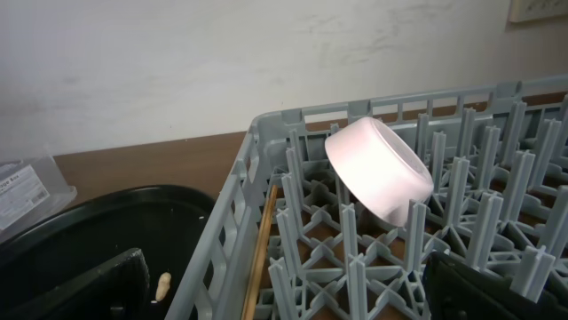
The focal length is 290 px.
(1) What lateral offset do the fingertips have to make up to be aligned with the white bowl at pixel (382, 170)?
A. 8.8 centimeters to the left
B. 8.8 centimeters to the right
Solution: B.
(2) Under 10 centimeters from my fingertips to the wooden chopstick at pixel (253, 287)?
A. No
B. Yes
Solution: A.
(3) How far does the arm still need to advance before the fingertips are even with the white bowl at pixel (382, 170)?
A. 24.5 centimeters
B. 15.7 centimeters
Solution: B.
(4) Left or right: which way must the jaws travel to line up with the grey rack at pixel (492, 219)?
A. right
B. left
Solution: A.
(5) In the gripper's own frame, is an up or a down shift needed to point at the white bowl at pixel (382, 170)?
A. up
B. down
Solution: B.
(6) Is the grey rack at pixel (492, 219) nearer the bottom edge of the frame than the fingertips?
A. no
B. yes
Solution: A.
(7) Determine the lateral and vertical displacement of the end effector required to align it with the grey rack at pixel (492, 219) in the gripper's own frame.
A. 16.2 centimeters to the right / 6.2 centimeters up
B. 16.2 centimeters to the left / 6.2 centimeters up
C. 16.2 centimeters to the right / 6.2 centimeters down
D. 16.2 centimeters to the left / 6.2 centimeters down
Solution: C.
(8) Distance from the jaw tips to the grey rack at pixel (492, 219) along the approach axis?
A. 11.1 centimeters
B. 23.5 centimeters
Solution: A.
